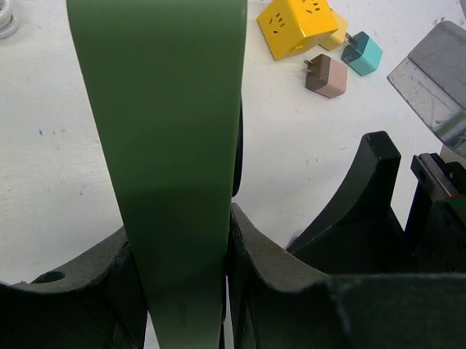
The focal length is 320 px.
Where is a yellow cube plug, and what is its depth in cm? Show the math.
Pixel: (297, 19)
Endpoints: (263, 32), (327, 3)
Apparent size = √((327 - 263)² + (32 - 3)²) = 70 px
Physical size ≈ 7.8 cm
Depth = focal length × physical size / apparent size = 320 × 7.8 / 70 = 35.7 cm
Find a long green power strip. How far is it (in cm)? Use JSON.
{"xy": [157, 21], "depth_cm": 5.3}
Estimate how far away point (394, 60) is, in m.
0.489
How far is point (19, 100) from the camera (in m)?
0.275
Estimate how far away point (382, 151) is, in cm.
14.1
